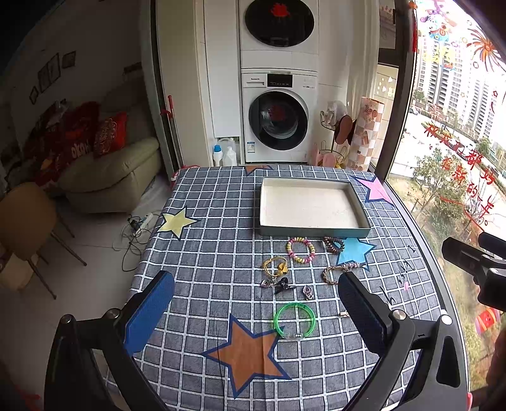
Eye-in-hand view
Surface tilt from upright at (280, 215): 88 deg
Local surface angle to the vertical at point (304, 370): 90 deg
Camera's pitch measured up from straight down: 48 deg
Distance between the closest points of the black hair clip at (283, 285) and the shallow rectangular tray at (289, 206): 4.6 in
